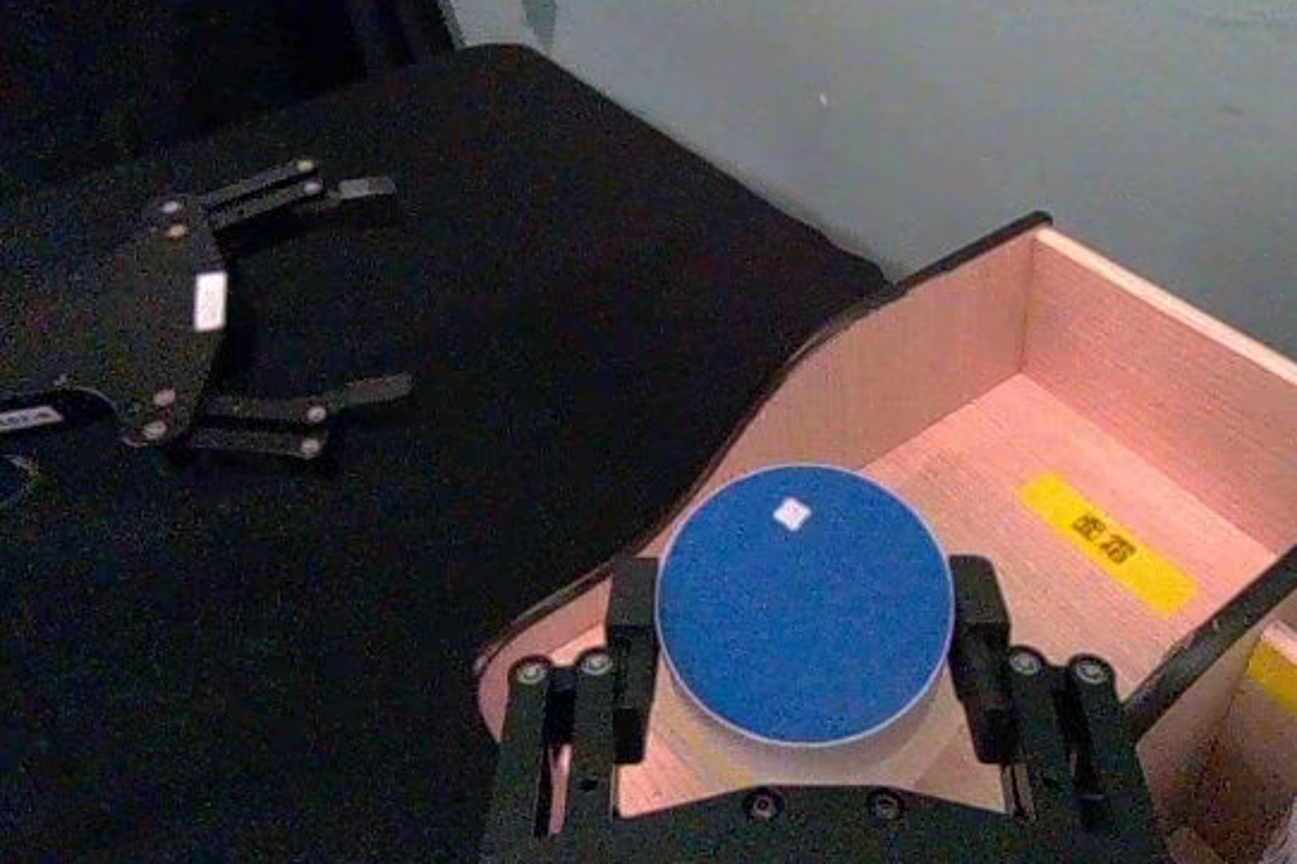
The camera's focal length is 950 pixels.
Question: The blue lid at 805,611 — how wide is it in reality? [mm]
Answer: 47 mm

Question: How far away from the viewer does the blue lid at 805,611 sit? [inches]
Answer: 5.8 in

